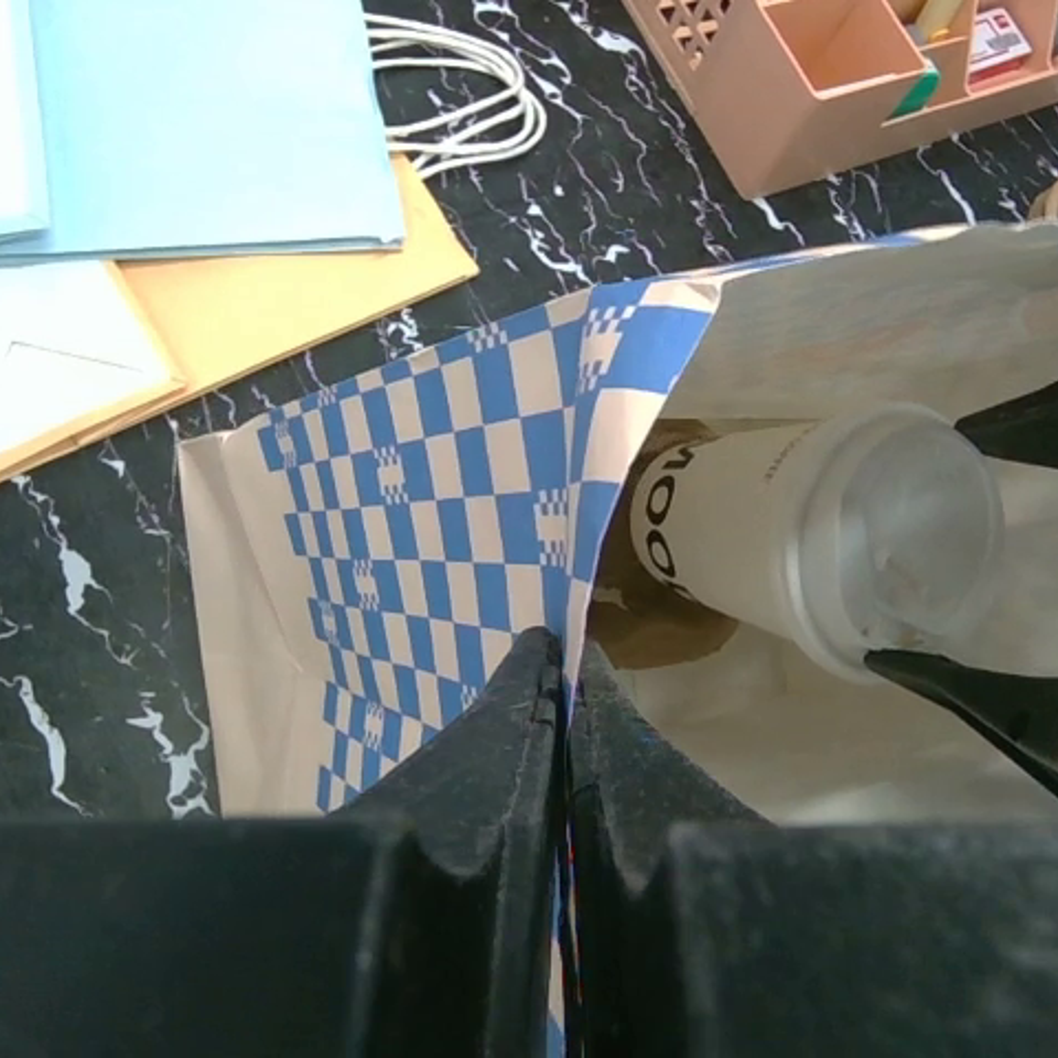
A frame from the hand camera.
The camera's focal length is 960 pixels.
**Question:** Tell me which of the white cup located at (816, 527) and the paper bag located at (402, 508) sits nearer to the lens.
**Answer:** the paper bag

